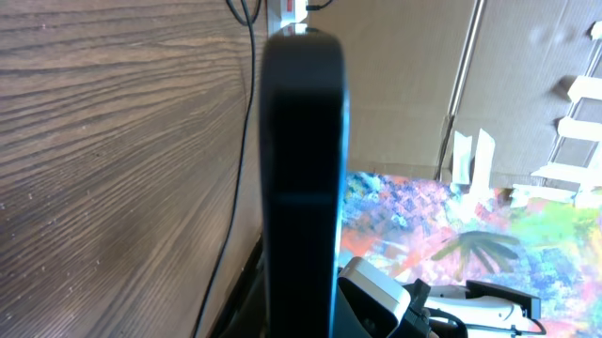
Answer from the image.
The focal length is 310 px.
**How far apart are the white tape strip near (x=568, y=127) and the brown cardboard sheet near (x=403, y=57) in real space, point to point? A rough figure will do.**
514 mm

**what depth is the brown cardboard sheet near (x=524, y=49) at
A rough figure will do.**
811 mm

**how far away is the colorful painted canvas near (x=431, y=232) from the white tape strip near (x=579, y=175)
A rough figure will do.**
469 mm

